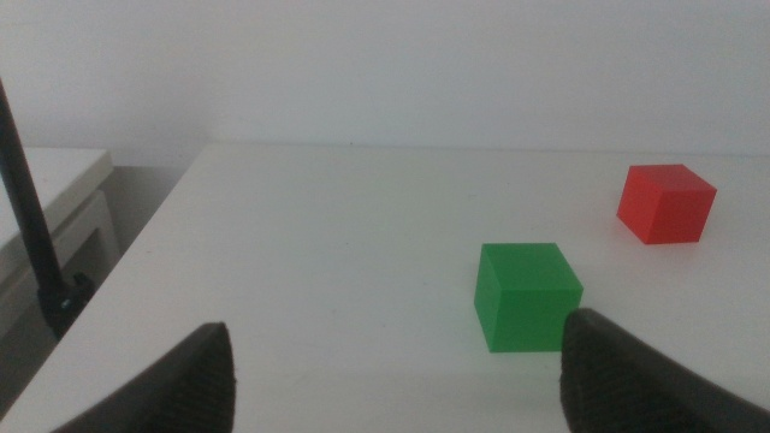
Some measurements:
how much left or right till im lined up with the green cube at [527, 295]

83 millimetres to the right

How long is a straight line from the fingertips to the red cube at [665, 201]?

approximately 412 millimetres

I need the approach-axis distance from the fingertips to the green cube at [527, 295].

approximately 191 millimetres

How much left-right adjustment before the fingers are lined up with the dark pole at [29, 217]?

275 millimetres to the left

